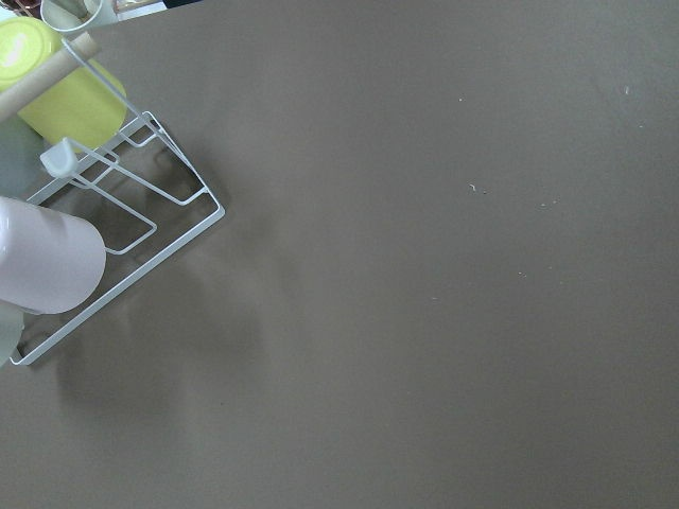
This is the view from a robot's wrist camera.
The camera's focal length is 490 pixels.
- Is distance camera to the point at x=225, y=396 smaller than 18 cm? Return a boolean.
- False
- How far is the point at x=462, y=446 from where the picture was taken?
- 38.8 cm.
- Report the depth value at the point at x=17, y=422.
- 43.1 cm.
- Based on this photo, what's the distance between the point at x=462, y=446 and the point at x=234, y=50?
- 42.5 cm.
- I'm trying to tell which is farther from the camera, the point at x=234, y=50 or the point at x=294, y=390.
- The point at x=234, y=50.
- The point at x=116, y=110 — depth?
- 38.9 cm.
- Camera distance of the point at x=473, y=176?
- 43.8 cm.
